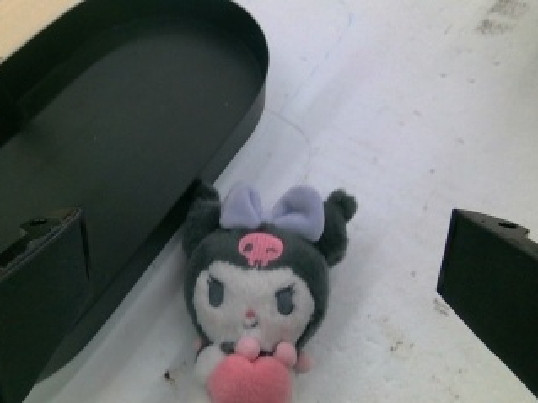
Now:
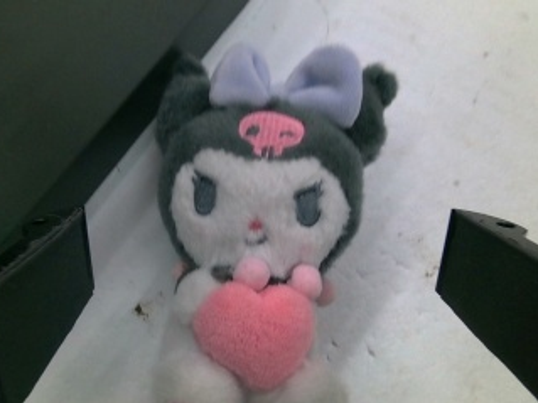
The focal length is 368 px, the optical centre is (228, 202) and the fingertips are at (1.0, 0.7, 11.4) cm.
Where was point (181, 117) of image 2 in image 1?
[200, 231]
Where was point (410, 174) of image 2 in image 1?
[376, 267]
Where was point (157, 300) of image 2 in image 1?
[181, 368]
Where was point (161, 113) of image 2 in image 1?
[186, 228]
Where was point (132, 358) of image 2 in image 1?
out of view
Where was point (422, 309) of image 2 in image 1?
[389, 377]
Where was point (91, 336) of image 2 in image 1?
[131, 397]
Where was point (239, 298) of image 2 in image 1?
[238, 366]
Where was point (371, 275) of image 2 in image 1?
[347, 349]
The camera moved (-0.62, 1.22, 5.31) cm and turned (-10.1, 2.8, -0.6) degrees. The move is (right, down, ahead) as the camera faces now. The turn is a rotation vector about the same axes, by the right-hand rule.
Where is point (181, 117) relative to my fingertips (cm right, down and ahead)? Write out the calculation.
In image 1: (200, 231)
Lens distortion: small
Without the rotation = (200, 231) rotated by (10.1, -2.8, 0.6) degrees = (182, 166)
Parallax in y = 166 - 117 = 49 px
Pixels from centre = 166 - 202 = -36 px
Depth = (focal length · move down - pixels from centre · move ahead) / parallax = (368 · 1.22 - (-36) · 5.31) / 49 = (448.96 - (-191.16)) / 49 = 640.12 / 49 = 13.1 cm
Right of the camera = (x - centre x) · depth / focal length = (181 - 228) · 13.1 / 368 = -1.7 cm
Down from the camera = (y - centre y) · depth / focal length = (117 - 202) · 13.1 / 368 = -3.0 cm
Offset = (right, down, depth) - fingertips = (-1.7, -3.0, 13.1) - (1.0, 0.7, 11.4) = (-2.7, -3.7, 1.7) cm
Between the fingers? no
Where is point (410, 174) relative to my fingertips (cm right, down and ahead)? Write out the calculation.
In image 1: (376, 267)
Lens distortion: small
Without the rotation = (376, 267) rotated by (10.1, -2.8, 0.6) degrees = (353, 202)
Parallax in x = 353 - 410 = -57 px
Pixels from centre = 353 - 228 = 125 px
Depth = (focal length · move right - pixels from centre · move ahead) / parallax = (368 · (-0.62) - 125 · 5.31) / (-57) = (-228.16 - 663.75) / (-57) = -891.91 / (-57) = 15.6 cm
Right of the camera = (x - centre x) · depth / focal length = (410 - 228) · 15.6 / 368 = 7.7 cm
Down from the camera = (y - centre y) · depth / focal length = (174 - 202) · 15.6 / 368 = -1.2 cm
Offset = (right, down, depth) - fingertips = (7.7, -1.2, 15.6) - (1.0, 0.7, 11.4) = (6.7, -1.9, 4.2) cm
Between the fingers? no
